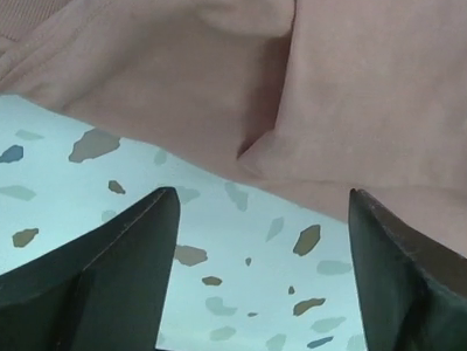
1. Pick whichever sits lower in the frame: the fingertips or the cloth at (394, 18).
the fingertips
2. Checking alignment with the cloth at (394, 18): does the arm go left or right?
right
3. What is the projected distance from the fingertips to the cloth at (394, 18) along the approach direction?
about 8.4 cm
